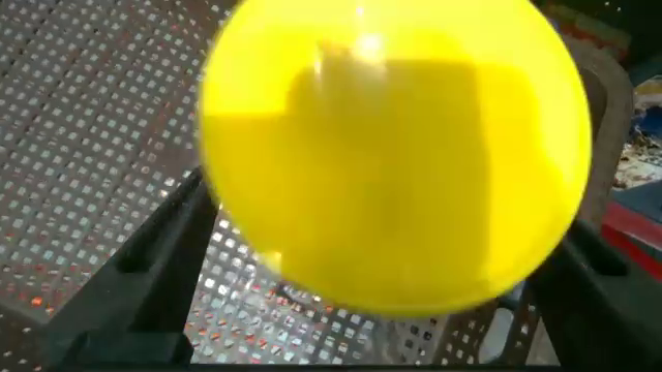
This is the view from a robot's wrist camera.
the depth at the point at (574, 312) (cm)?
8
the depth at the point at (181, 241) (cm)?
9
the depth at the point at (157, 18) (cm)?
27
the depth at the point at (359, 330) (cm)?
24
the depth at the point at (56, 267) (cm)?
24
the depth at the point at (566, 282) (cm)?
8
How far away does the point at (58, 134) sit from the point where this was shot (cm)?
25
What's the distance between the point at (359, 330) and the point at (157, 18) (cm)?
29
